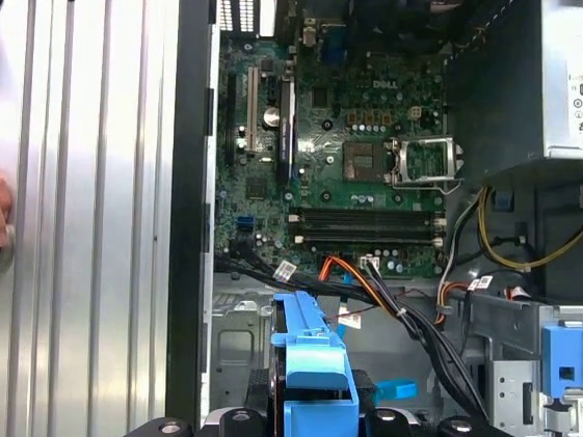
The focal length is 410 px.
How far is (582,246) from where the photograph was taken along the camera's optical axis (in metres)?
0.378

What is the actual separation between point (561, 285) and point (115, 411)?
46.1cm

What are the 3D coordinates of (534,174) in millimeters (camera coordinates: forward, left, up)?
(366, -213, 38)

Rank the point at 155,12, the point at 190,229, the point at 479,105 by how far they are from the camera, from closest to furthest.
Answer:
the point at 190,229, the point at 479,105, the point at 155,12

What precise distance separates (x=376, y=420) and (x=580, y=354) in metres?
0.244

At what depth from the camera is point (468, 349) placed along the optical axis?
0.370 meters

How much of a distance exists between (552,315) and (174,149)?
0.280 m

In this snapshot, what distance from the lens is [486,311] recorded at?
34.2cm

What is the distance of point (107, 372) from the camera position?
410 mm

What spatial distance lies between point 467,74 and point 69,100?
0.410 meters

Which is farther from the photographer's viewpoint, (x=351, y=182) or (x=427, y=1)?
(x=351, y=182)

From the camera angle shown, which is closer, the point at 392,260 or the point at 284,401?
the point at 284,401

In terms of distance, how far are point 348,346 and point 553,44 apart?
1.027ft

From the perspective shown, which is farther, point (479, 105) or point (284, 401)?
point (479, 105)

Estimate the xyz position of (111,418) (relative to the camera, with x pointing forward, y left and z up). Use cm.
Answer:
(40.6, 18.3, -20.5)

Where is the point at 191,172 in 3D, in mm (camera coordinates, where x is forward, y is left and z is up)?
(260, 63, 29)

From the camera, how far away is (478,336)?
36.0 cm

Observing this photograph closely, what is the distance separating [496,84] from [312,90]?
172 mm

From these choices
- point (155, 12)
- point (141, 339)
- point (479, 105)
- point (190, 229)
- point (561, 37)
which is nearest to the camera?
point (190, 229)

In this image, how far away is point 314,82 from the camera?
0.435 meters

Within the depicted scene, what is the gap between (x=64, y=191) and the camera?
0.422m

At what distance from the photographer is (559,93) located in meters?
0.303

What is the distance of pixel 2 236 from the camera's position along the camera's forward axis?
0.388 meters
